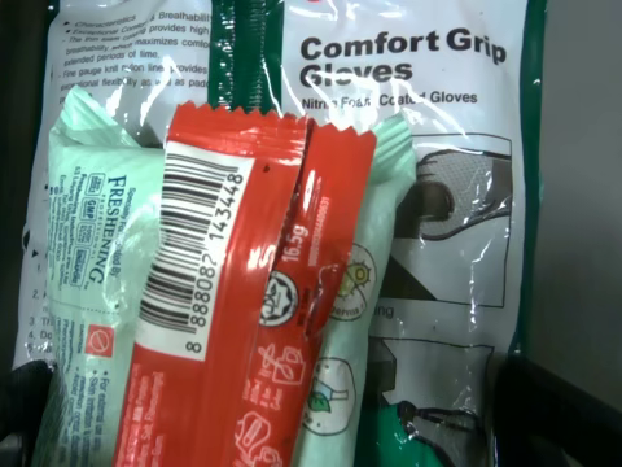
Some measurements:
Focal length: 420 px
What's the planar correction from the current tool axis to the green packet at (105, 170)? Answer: left: 3.1 cm and up: 4.9 cm
